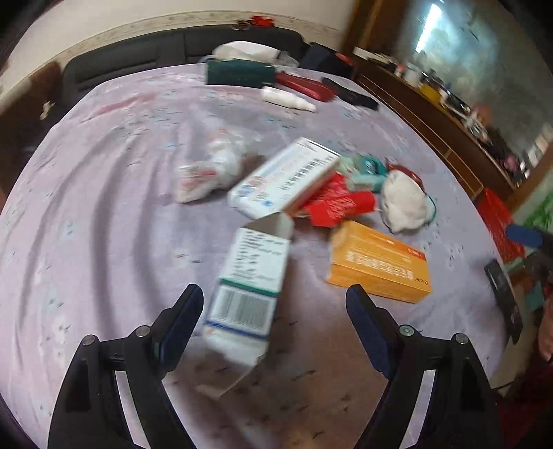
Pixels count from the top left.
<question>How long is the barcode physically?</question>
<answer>3.0 centimeters.</answer>
